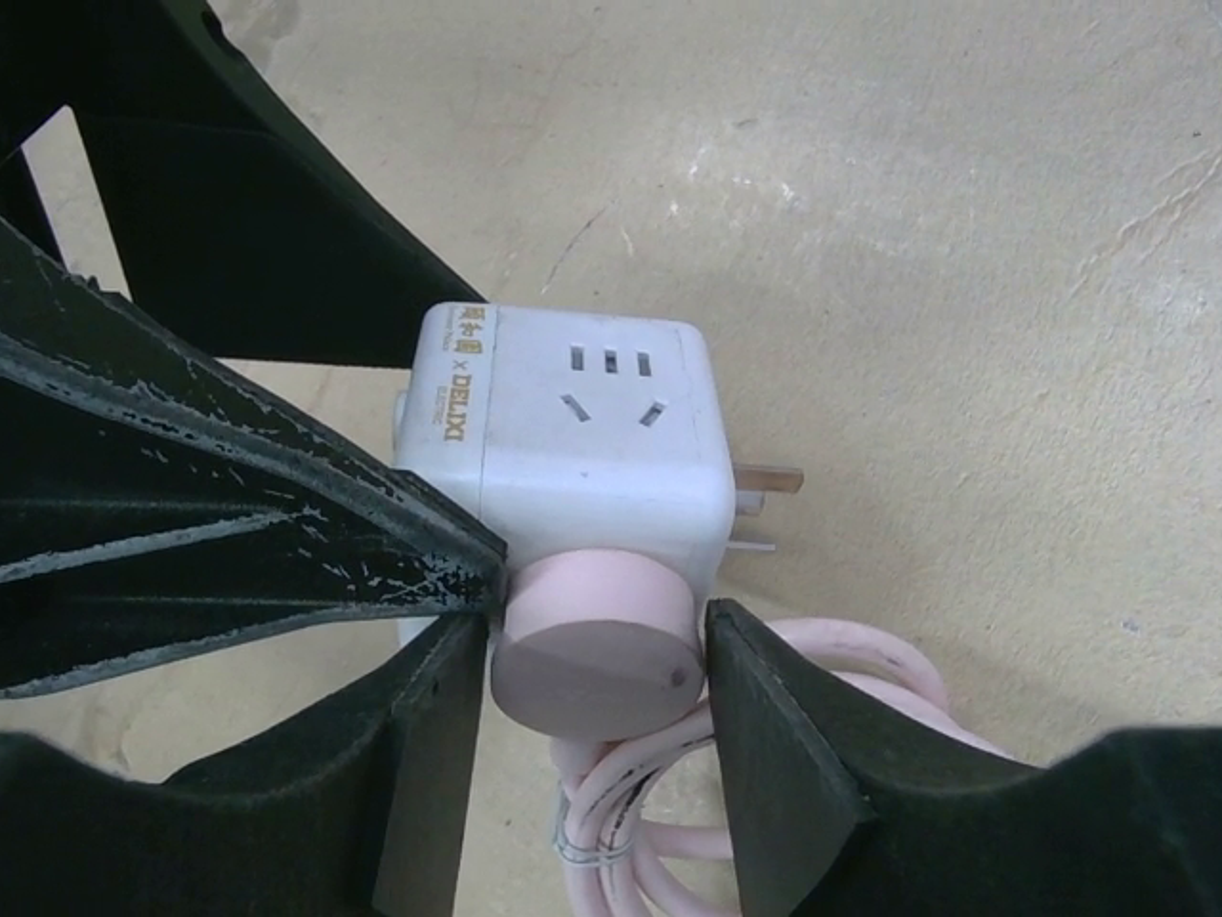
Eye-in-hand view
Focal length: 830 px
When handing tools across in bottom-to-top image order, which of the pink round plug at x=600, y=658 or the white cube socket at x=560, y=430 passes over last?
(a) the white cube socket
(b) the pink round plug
a

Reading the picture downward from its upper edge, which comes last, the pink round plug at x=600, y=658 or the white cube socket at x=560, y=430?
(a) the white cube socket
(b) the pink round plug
b

